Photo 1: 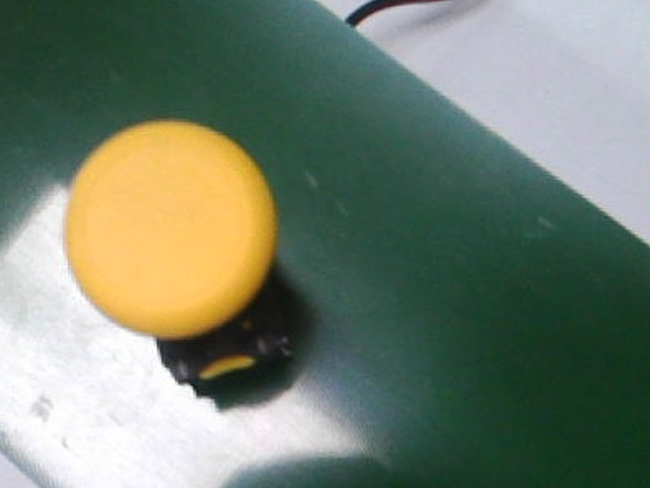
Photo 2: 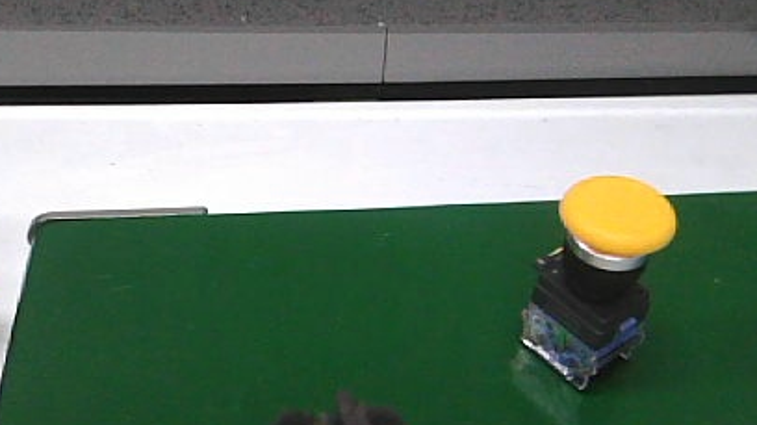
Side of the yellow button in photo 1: left.
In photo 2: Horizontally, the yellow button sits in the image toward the right.
